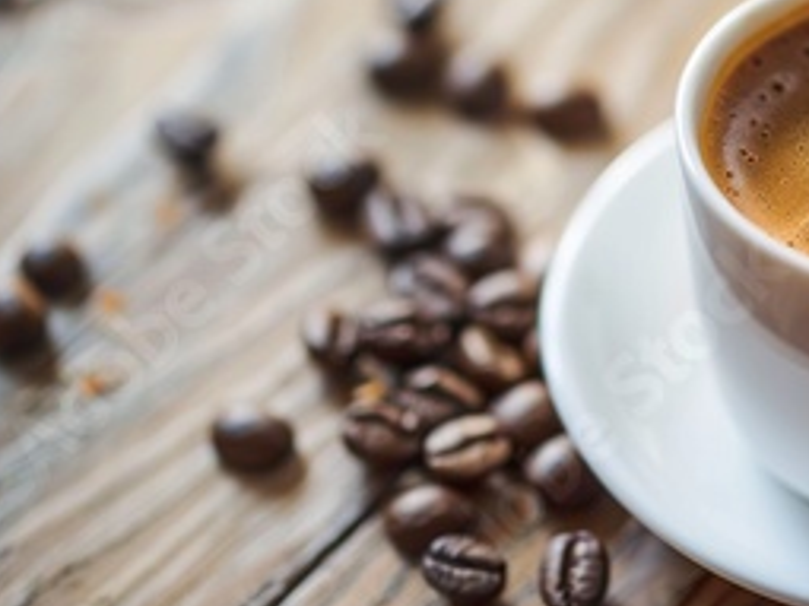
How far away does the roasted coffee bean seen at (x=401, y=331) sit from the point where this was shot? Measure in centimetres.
45.4 cm
